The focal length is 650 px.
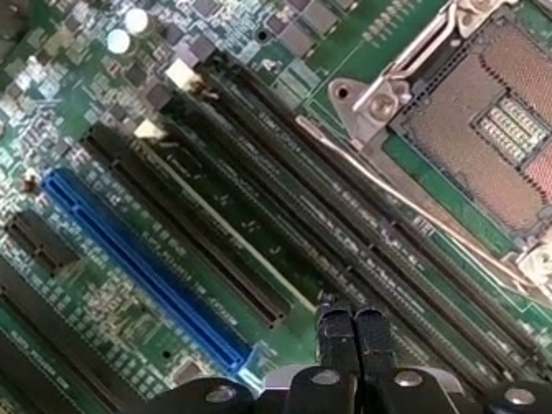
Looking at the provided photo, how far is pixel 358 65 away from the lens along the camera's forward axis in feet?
0.674

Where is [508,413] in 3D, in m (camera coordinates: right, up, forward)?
(0.036, -0.032, 0.102)

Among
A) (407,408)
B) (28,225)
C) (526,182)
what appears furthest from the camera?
(28,225)

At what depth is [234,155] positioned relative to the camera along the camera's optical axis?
211 millimetres

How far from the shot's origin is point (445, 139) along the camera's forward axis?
0.661ft

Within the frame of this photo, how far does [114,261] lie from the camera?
0.218 meters

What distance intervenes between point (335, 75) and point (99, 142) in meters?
0.080

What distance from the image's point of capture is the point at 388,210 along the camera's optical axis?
0.207m

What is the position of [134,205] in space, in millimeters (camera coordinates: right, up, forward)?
(-48, 1, 226)

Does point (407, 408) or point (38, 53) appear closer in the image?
point (407, 408)

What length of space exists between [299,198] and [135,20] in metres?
0.079

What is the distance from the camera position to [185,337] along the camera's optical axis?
0.228m

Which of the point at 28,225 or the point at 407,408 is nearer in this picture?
the point at 407,408

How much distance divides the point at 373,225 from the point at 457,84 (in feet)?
0.170

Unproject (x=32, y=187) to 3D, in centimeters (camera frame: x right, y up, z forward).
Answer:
(-8.5, 0.7, 23.0)

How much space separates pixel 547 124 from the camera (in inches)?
7.70

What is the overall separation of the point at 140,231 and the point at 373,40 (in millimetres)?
101

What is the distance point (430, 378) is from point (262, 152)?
0.109 meters

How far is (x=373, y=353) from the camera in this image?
130 millimetres

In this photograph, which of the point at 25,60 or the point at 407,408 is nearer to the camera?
the point at 407,408

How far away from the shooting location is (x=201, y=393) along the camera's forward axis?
0.108 m

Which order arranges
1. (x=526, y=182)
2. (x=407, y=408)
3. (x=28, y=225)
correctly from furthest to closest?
(x=28, y=225) > (x=526, y=182) > (x=407, y=408)

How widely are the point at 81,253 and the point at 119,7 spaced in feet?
0.281
